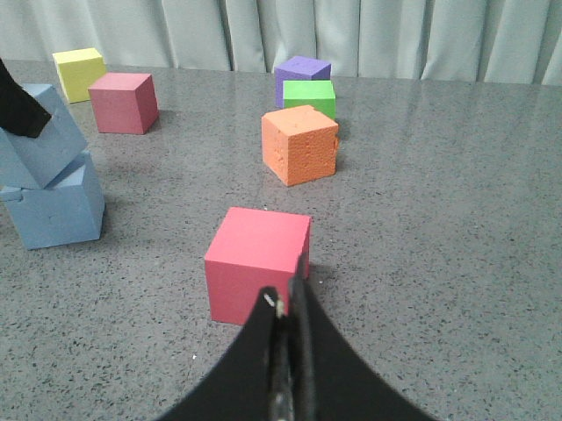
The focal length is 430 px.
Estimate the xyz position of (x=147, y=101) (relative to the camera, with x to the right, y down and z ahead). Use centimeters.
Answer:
(-17.2, -13.1, 57.4)

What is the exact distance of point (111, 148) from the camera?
21.12 inches

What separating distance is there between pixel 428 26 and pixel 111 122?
0.509 meters

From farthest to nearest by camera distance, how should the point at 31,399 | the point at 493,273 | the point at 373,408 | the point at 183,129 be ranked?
the point at 183,129, the point at 493,273, the point at 31,399, the point at 373,408

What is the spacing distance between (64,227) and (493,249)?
371mm

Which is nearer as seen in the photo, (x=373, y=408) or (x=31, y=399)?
(x=373, y=408)

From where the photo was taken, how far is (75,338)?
30.3cm

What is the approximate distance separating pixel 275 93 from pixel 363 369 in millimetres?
644

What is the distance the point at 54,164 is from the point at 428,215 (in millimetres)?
338

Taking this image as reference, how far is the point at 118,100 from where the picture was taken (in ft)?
1.776

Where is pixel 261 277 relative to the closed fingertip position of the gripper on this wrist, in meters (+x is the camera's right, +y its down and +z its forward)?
(-0.014, 0.018, 0.162)

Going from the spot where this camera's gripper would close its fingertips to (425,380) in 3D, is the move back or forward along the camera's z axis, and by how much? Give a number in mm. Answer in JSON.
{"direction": "forward", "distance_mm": 158}

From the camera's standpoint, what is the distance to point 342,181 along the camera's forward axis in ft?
1.539

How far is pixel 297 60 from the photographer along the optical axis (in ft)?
2.044

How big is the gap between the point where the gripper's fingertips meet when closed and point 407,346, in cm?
20.8

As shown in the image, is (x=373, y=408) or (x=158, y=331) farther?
(x=158, y=331)

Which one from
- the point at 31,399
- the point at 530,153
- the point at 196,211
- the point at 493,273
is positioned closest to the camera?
the point at 31,399

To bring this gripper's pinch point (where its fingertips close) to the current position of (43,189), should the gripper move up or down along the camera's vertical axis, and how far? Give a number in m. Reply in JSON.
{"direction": "up", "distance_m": 0.040}

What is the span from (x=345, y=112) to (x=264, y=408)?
591 millimetres

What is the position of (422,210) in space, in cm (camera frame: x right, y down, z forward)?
(14.1, 1.0, 42.3)

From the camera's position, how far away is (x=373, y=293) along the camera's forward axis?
33.5 cm

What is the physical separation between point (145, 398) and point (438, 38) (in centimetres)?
66.3

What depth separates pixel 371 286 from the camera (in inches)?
13.42

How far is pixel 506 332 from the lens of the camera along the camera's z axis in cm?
30.3

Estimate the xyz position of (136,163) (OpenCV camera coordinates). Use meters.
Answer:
(-0.165, -0.043, 0.505)

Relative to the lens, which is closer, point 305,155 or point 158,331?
point 158,331

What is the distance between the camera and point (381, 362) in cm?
28.5
